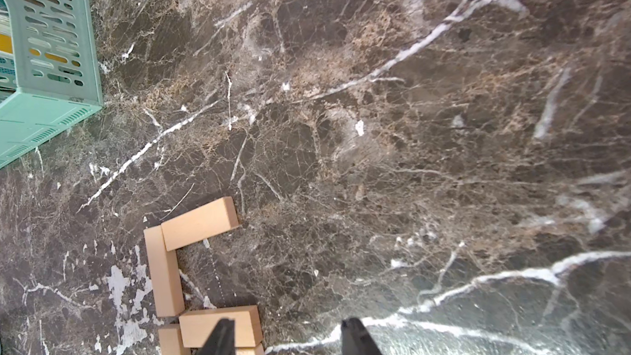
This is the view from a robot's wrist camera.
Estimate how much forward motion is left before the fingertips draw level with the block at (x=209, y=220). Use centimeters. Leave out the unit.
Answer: 17.8
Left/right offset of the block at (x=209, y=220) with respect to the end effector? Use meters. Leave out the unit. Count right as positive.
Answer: -0.076
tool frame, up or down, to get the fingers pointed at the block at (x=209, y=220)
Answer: down
